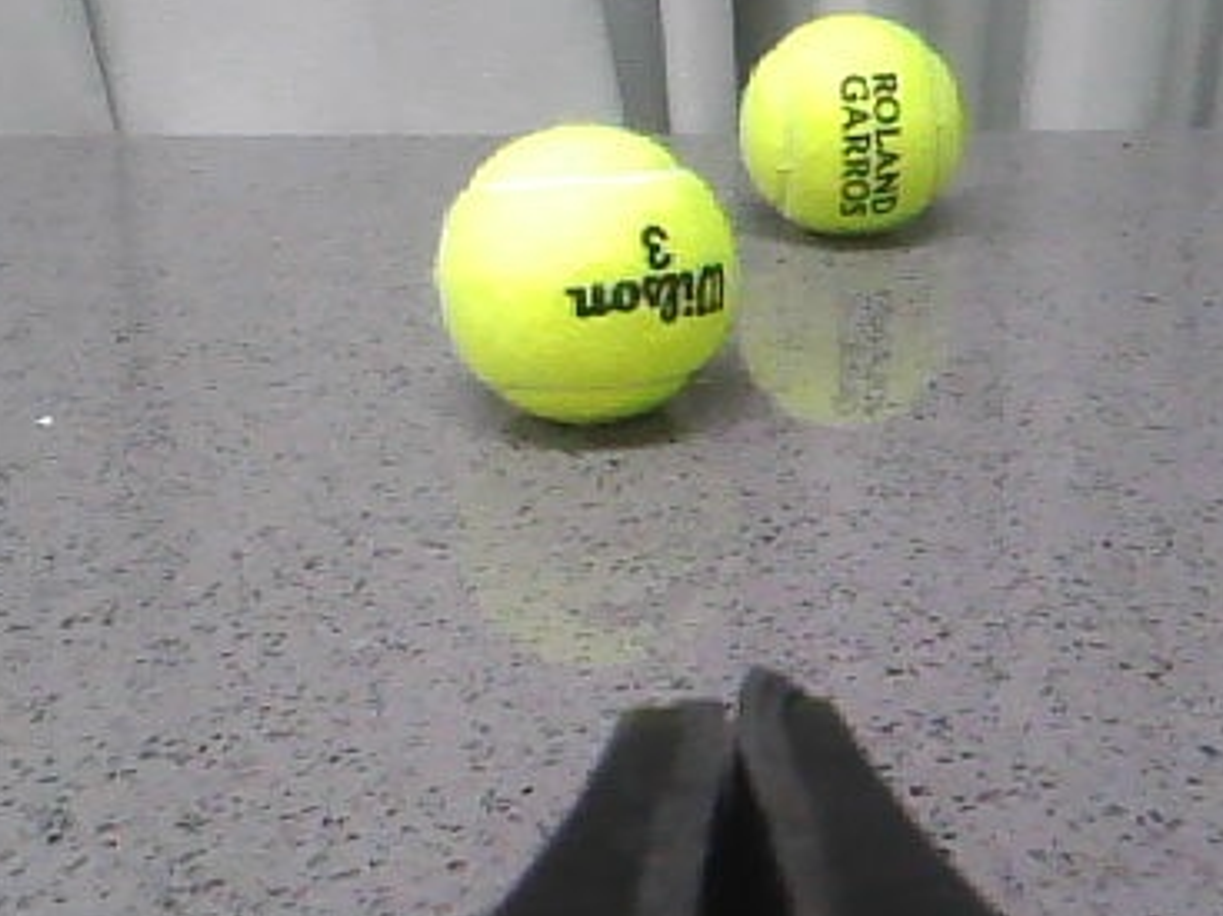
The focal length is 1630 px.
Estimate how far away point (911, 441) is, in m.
0.374
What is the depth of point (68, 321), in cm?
45.5
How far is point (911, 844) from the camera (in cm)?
9.5
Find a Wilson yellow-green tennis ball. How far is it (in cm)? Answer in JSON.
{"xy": [584, 268], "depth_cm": 34.6}
